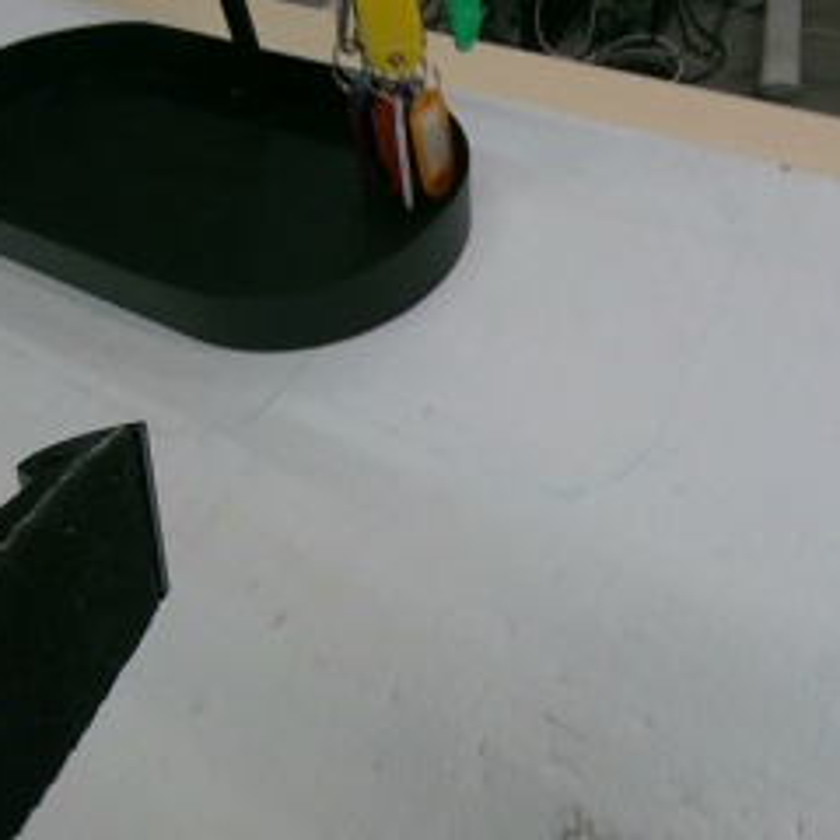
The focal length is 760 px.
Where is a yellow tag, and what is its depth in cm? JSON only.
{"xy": [386, 50], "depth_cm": 28.3}
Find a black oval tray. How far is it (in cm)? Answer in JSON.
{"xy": [127, 152], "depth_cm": 38.9}
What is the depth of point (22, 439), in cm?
28.2
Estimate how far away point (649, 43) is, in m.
1.560
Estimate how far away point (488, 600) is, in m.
0.229
